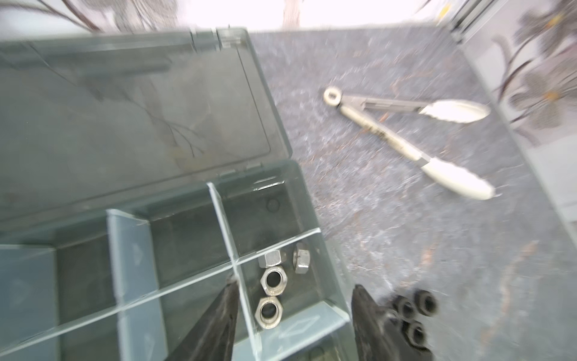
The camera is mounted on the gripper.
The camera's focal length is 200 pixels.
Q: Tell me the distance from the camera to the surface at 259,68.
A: 25.6 cm
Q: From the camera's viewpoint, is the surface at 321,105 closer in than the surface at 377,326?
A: No
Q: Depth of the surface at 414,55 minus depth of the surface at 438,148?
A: 5.1 cm
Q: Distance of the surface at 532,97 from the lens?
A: 36.9 cm
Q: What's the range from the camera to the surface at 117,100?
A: 22.3 cm
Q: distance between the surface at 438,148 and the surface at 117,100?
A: 41.6 cm
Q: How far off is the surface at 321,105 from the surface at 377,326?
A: 25.2 cm
